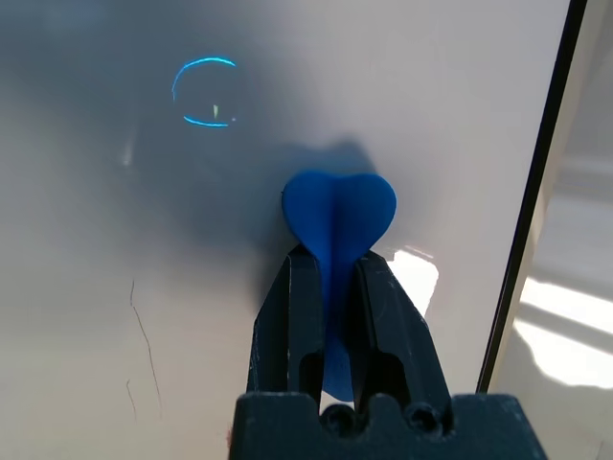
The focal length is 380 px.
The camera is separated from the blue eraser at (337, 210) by 4.3 in.
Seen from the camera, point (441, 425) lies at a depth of 2.4 in.
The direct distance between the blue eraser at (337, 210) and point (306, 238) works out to 0.5 in.
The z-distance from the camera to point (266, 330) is 3.2 in.
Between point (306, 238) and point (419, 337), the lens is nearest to point (419, 337).
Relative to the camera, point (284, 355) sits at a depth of 3.0 in.
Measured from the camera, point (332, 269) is 4.3 in away.
